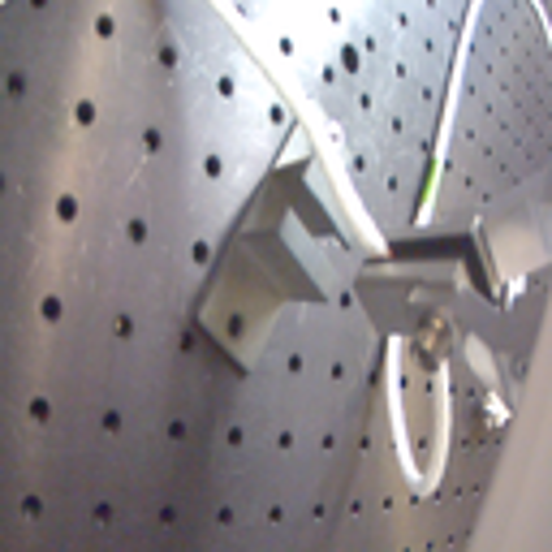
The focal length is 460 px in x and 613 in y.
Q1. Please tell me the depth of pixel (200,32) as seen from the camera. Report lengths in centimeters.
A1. about 15.7 cm

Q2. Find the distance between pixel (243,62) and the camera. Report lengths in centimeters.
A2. about 16.8 cm

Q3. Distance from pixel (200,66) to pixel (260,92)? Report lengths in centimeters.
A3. about 2.7 cm

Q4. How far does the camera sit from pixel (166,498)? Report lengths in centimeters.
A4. about 15.1 cm

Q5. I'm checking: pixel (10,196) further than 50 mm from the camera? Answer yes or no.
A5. yes

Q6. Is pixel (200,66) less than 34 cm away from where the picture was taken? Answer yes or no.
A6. yes

